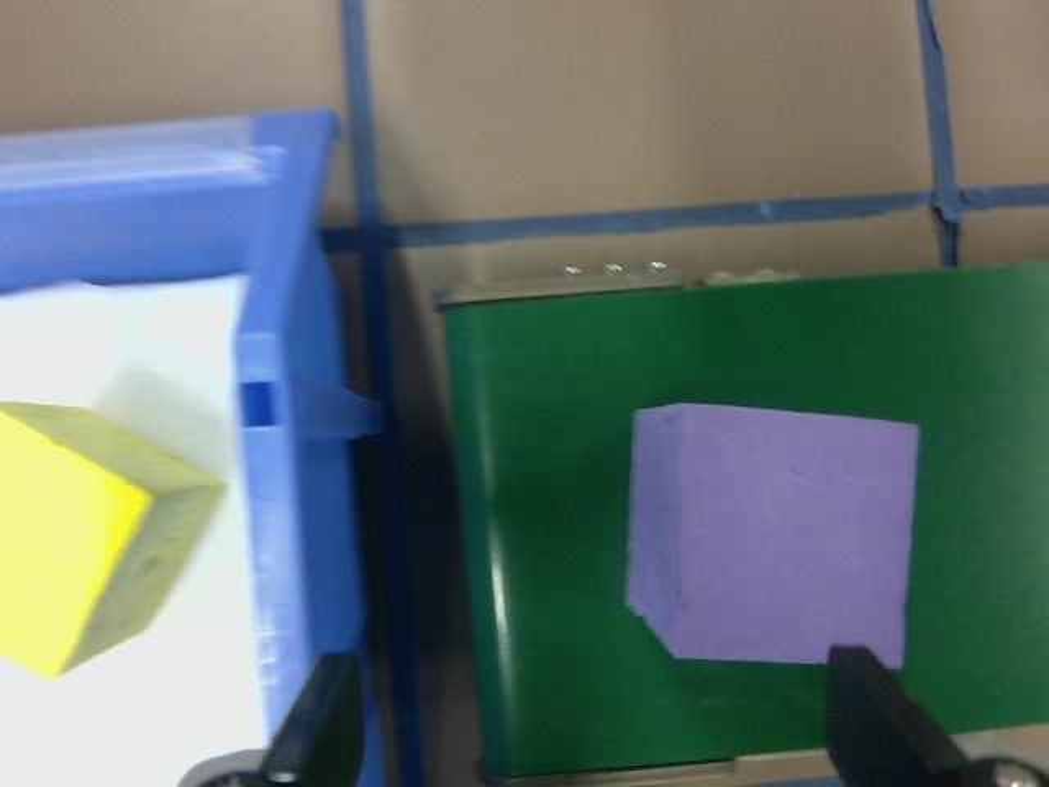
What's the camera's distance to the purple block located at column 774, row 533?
The camera is 8.5 in from the purple block located at column 774, row 533.
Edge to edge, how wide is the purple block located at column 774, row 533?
I'd put it at 3.4 in.
